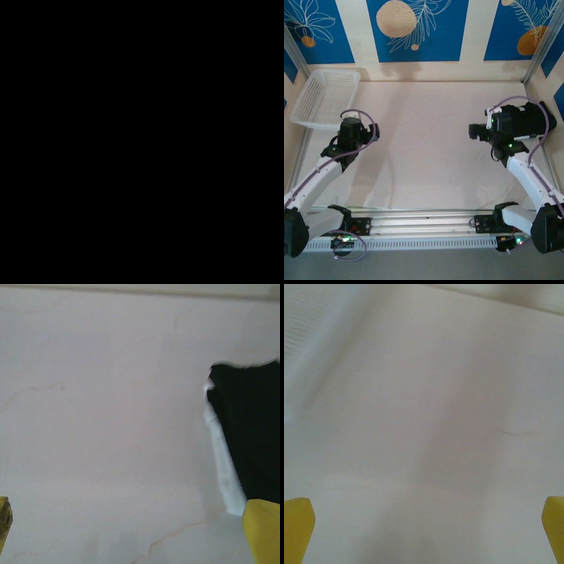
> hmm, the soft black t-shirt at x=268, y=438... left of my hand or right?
Right.
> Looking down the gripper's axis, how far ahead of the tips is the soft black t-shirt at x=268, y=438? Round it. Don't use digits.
Thirteen centimetres.
